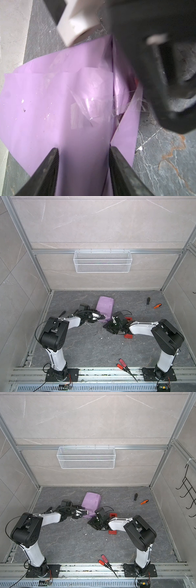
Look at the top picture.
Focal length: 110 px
jaw tip to the paper near [54, 105] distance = 0.052 metres
